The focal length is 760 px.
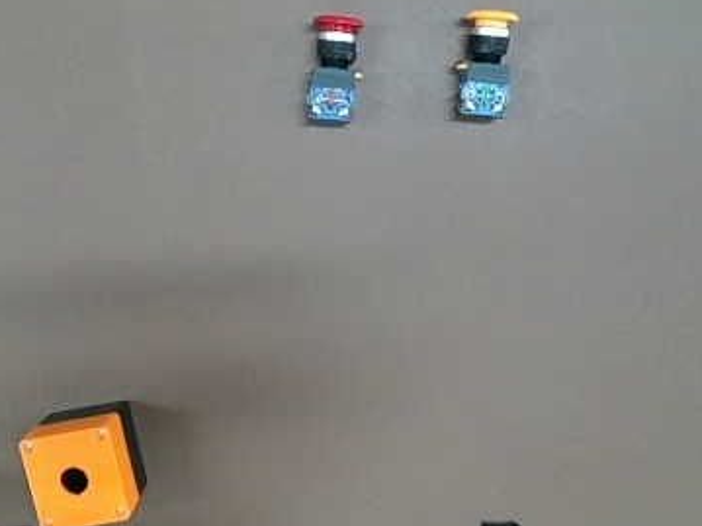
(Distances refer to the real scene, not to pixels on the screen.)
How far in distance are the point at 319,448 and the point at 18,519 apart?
27.0cm

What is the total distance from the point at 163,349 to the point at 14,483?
0.18m

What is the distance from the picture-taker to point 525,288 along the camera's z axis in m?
0.62

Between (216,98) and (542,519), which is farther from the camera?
(542,519)

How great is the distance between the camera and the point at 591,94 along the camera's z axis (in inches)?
23.56

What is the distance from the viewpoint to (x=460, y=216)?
0.61 metres

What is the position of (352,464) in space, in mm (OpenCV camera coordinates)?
(1, 170, 641)

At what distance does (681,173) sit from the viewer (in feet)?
2.00

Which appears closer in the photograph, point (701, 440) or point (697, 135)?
point (697, 135)

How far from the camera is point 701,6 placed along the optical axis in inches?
23.25

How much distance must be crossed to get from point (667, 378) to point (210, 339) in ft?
1.24

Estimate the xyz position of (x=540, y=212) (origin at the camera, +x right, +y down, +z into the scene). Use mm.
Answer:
(150, -40, 612)

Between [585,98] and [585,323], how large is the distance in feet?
0.59

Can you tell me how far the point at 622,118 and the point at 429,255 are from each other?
0.18 m

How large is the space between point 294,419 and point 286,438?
1.9cm

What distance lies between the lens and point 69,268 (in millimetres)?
606

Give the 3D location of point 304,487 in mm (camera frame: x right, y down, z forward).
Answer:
(-40, 192, 643)

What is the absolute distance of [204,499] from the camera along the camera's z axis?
64.2 centimetres

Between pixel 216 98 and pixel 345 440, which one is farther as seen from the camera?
pixel 345 440

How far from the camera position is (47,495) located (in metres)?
0.57

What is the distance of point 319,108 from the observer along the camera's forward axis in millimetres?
566
